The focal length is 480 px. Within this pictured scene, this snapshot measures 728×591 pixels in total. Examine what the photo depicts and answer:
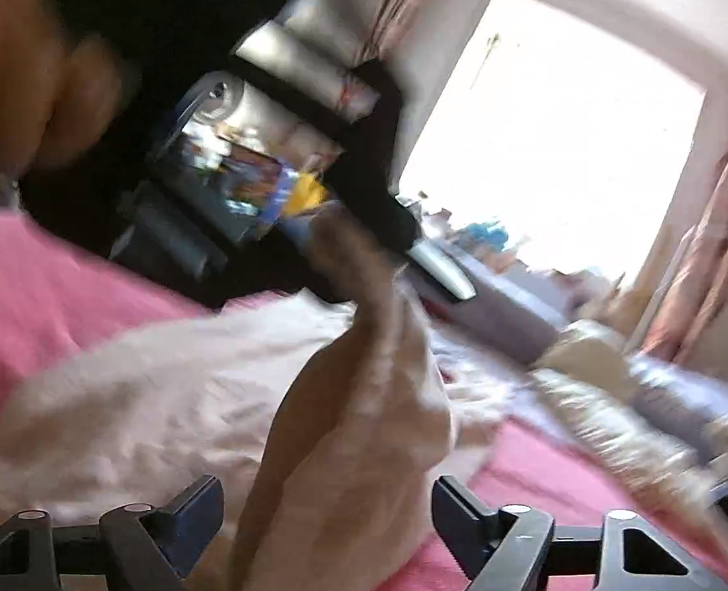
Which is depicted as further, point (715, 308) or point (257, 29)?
point (715, 308)

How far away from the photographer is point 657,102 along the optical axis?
2.364 meters

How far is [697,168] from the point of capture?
87.32 inches

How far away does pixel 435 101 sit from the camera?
2.610 meters

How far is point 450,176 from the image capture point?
3135mm

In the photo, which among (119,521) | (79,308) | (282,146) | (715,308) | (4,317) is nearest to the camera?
(119,521)

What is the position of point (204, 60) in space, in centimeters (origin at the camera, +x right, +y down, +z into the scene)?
(-4.3, -6.8, 12.0)

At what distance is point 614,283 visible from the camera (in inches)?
96.59

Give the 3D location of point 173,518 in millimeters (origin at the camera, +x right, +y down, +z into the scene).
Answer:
(-39, 45, 87)

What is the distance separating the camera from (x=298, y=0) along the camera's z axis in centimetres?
11.5

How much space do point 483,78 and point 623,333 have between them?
5.716 ft

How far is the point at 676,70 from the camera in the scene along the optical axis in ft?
7.307

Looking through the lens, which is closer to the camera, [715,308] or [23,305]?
[23,305]

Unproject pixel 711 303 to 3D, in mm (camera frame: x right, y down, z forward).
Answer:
(1770, -37, 2016)

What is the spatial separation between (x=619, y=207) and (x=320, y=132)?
9.858 feet

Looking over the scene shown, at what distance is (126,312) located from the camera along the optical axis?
0.329 m

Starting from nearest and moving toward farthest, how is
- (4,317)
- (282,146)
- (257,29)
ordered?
(257,29), (4,317), (282,146)

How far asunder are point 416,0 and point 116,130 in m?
2.933

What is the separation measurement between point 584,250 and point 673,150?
88.3 cm

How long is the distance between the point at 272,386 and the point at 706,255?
257.4 centimetres

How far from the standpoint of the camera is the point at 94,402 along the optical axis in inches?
7.48

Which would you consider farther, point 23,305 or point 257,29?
point 23,305

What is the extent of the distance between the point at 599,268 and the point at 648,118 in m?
1.002
